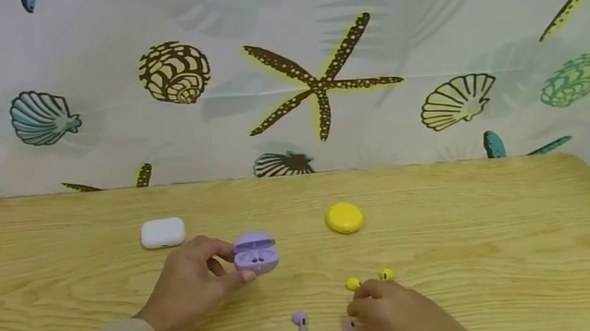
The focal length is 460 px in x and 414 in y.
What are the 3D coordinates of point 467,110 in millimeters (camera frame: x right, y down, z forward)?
(227, -83, 656)

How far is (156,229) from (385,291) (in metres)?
0.30

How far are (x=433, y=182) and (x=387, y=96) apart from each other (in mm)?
182

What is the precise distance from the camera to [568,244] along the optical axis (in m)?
0.66

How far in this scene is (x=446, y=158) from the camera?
741mm

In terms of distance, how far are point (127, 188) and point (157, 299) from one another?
0.29 m

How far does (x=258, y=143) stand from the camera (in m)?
0.64

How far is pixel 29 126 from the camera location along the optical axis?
20.58 inches

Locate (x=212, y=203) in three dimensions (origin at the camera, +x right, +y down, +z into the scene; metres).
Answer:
(-0.121, 0.060, 0.670)

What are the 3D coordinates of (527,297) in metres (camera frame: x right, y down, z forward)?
(0.265, 0.169, 0.596)

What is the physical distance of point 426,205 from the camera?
0.68 metres

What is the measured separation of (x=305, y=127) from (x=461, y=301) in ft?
0.96

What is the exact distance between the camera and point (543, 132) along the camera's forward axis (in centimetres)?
72.9

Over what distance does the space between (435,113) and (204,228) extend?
35.5cm

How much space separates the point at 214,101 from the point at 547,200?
488 millimetres

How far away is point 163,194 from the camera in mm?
677

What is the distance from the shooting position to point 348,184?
0.71 meters

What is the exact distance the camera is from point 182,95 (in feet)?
1.80
